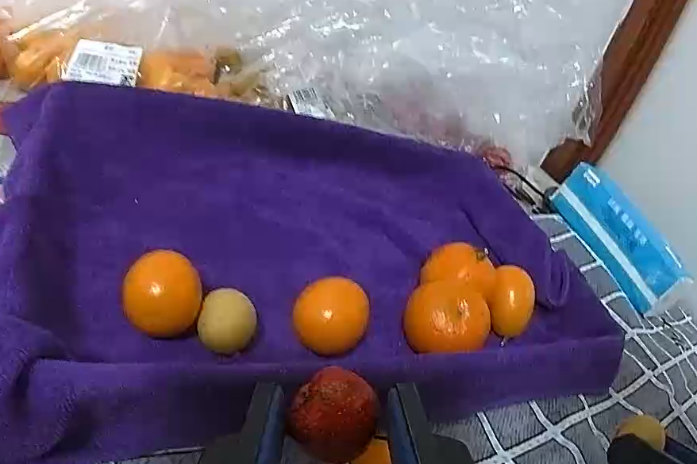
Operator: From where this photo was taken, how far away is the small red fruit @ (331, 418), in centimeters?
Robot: 11.4 centimeters
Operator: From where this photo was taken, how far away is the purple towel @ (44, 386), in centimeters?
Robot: 11.1 centimeters
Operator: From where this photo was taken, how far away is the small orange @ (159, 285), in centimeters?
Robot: 16.6 centimeters
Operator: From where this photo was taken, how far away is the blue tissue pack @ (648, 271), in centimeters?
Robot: 37.2 centimeters
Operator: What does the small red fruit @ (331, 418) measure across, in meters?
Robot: 0.022 meters
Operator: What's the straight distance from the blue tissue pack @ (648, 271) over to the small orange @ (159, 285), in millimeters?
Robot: 402 millimeters
